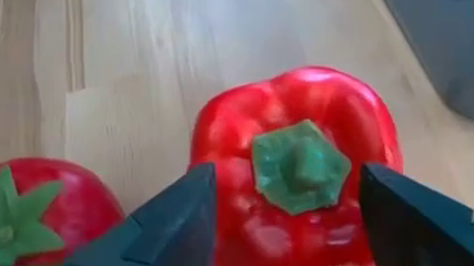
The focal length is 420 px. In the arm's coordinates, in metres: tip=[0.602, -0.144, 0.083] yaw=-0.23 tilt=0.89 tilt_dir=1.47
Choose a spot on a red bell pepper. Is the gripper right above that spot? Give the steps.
Red bell pepper: pixel (296, 185)
Where the gripper would land: (297, 184)
Gap right in the picture ≈ 0.000 m
Gap up in the picture ≈ 0.000 m
Picture right, in the arm's axes = (cos(yaw), sin(yaw)) = (cos(-0.23), sin(-0.23)) = (0.974, -0.228)
Picture up, in the arm's axes = (-sin(yaw), cos(yaw)) = (0.228, 0.974)
Move = gap right × picture right + gap up × picture up = 0.000 × (0.974, -0.228) + 0.000 × (0.228, 0.974) = (0.000, 0.000) m
Goal = tip + move = (0.602, -0.144) + (0.000, 0.000) = (0.602, -0.144) m
Length of the move = √(0.000² + 0.000²) = 0.000 m
Lined up (within 0.02 m)? 0.000 < 0.02, so yes
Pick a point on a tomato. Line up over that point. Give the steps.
Tomato: pixel (10, 213)
Where the gripper would land: (297, 184)
Gap right in the picture ≈ -0.096 m
Gap up in the picture ≈ -0.001 m
Picture right, in the arm's axes = (cos(yaw), sin(yaw)) = (cos(-0.23), sin(-0.23)) = (0.974, -0.228)
Picture up, in the arm's axes = (-sin(yaw), cos(yaw)) = (0.228, 0.974)
Move = gap right × picture right + gap up × picture up = -0.096 × (0.974, -0.228) + (-0.001) × (0.228, 0.974) = (-0.094, 0.021) m
Goal = tip + move = (0.602, -0.144) + (-0.094, 0.021) = (0.508, -0.123) m
Length of the move = √((-0.094)² + 0.021²) = 0.096 m
Lined up before the move (within 0.02 m)? 0.096 ≥ 0.02, so no
